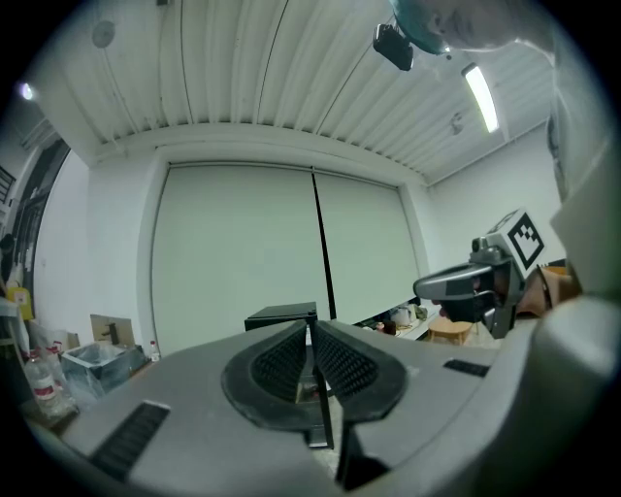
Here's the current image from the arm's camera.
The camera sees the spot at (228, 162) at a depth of 5 ft.
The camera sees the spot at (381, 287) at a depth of 6 ft.
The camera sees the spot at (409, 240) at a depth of 8 ft.
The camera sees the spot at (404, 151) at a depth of 6 ft.
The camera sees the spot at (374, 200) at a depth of 7 ft.
